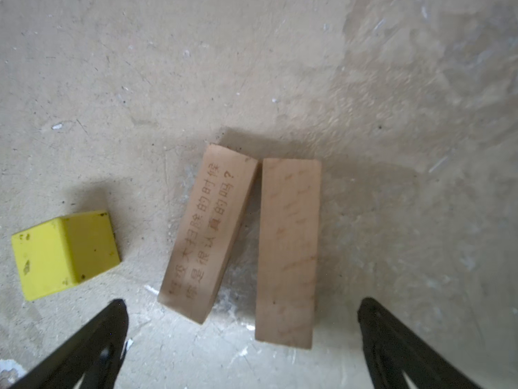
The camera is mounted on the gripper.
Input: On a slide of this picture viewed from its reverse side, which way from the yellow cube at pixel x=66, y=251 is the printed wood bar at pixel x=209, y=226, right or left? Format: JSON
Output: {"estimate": "left"}
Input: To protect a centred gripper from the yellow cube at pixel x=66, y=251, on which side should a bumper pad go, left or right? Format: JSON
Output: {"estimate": "left"}
